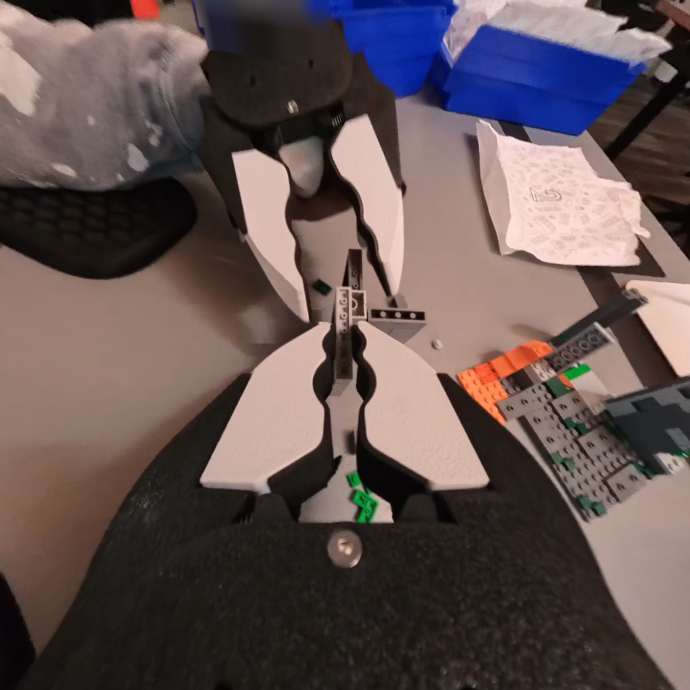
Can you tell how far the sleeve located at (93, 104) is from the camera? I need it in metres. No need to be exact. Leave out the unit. 0.20
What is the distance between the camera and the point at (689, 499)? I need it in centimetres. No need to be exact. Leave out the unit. 23
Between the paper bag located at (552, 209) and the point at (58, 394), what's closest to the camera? point at (58, 394)
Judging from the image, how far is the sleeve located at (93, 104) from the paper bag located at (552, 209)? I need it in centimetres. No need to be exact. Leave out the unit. 48
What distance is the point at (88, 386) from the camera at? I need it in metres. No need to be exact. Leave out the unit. 0.19
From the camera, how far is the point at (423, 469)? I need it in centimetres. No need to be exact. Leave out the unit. 7
